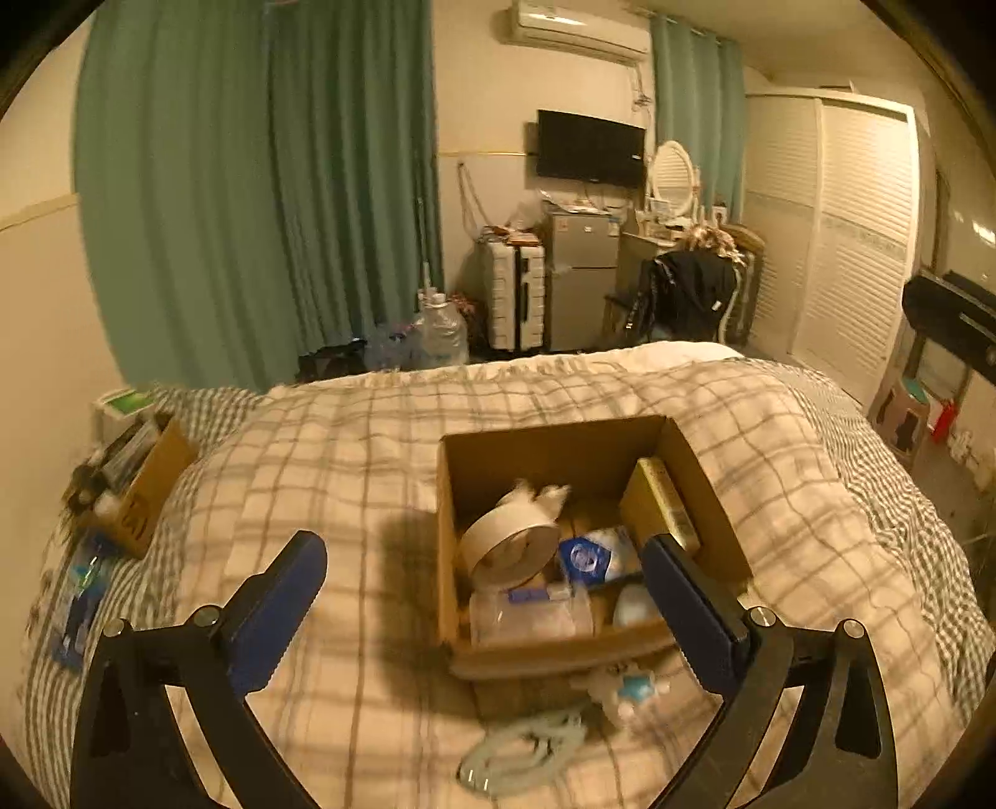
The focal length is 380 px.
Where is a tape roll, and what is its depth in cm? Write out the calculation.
Pixel: (516, 537)
Endpoints: (467, 570), (550, 520)
Span in the image = √((550 − 467)² + (570 − 520)²) = 97 px
True span ≈ 7.6 cm
Distance from the camera = focal length × true span ÷ span in the image = 380 × 7.6 ÷ 97 = 29.8 cm
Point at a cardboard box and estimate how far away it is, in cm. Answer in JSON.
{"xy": [592, 456], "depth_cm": 35.7}
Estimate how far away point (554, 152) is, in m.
1.788
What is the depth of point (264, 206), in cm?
153.2
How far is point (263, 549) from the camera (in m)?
0.285
